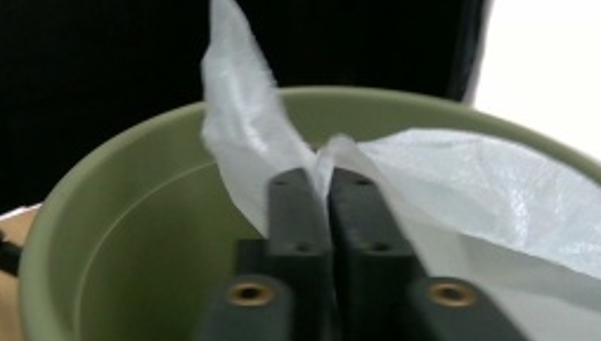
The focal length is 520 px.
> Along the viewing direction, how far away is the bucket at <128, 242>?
0.221 meters, roughly.
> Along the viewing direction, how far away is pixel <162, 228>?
0.242 meters, roughly.
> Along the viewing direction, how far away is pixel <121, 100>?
1.281 meters, roughly.
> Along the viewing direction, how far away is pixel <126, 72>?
1.261 meters, roughly.
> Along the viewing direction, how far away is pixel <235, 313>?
0.064 meters, roughly.
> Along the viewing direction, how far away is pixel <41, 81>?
1.133 meters, roughly.
